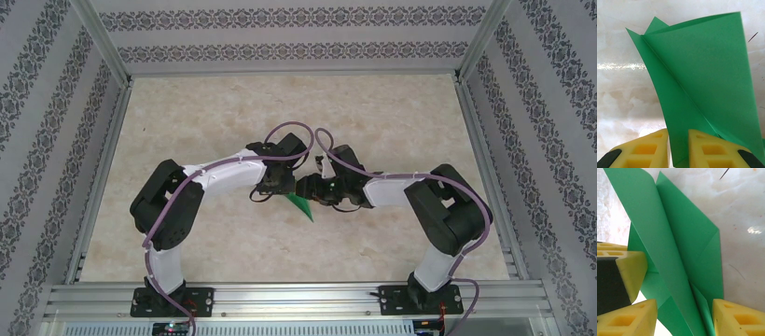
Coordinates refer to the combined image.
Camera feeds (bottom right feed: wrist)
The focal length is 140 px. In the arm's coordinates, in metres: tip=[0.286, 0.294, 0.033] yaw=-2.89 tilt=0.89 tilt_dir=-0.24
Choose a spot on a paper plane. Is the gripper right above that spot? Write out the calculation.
Paper plane: at (677, 248)
Where the gripper would land: (686, 304)
Error right in the image ≈ -0.028 m
Error up in the image ≈ 0.037 m
Image right, in the arm's axes = (cos(yaw), sin(yaw)) = (cos(-2.89), sin(-2.89)) = (-0.969, -0.249)
Image up, in the arm's axes = (-sin(yaw), cos(yaw)) = (0.249, -0.969)
Move = error right × image right + error up × image up = -0.028 × (-0.969, -0.249) + 0.037 × (0.249, -0.969) = (0.036, -0.029) m
Goal = tip + move = (0.286, 0.294) + (0.036, -0.029) = (0.322, 0.265) m
Distance to move = √(0.036² + (-0.029)²) = 0.046 m
Lined up (within 0.02 m)? 0.046 ≥ 0.02, so no
